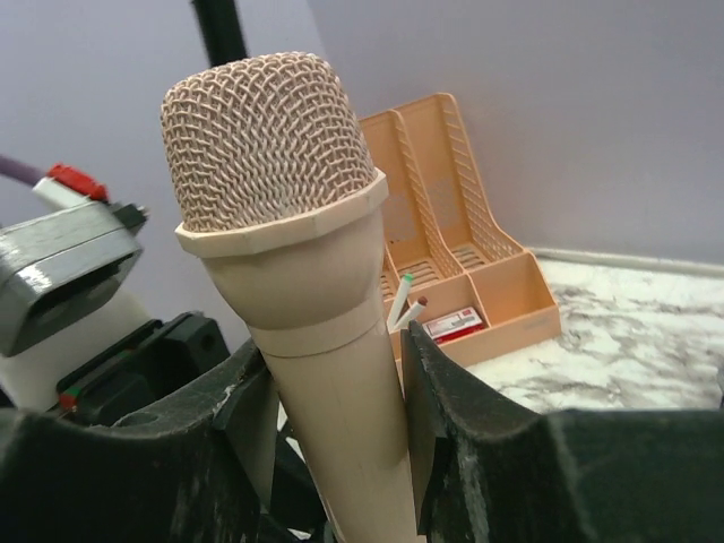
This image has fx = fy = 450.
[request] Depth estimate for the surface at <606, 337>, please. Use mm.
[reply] It's about 505 mm away.
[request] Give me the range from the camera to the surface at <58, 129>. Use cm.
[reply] Approximately 56.8 cm.
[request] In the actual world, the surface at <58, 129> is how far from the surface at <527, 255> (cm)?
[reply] 62.2 cm
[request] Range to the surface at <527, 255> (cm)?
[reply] Estimated at 54.8 cm.
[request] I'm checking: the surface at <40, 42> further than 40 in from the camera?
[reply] no
